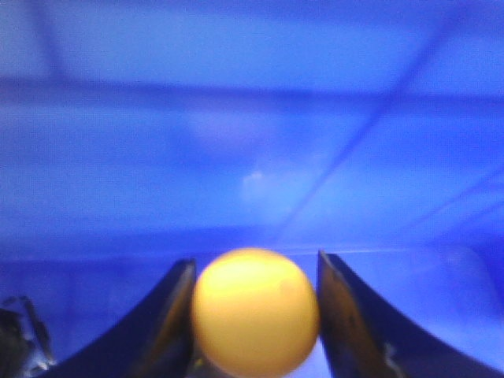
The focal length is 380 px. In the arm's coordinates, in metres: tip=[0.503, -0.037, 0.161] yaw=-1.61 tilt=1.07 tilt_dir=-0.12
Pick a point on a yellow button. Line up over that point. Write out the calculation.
Yellow button: at (253, 311)
Spot straight below the gripper: (257, 286)
Error right in the image ≈ -0.003 m
Error up in the image ≈ -0.010 m
Image right, in the arm's axes = (cos(yaw), sin(yaw)) = (cos(-1.61), sin(-1.61)) = (-0.039, -0.999)
Image up, in the arm's axes = (-sin(yaw), cos(yaw)) = (0.999, -0.039)
Move = error right × image right + error up × image up = -0.003 × (-0.039, -0.999) + (-0.010) × (0.999, -0.039) = (-0.010, 0.003) m
Goal = tip + move = (0.503, -0.037) + (-0.010, 0.003) = (0.493, -0.034) m
Length of the move = √((-0.010)² + 0.003²) = 0.010 m
Already lined up (within 0.02 m)? 0.010 < 0.02, so yes
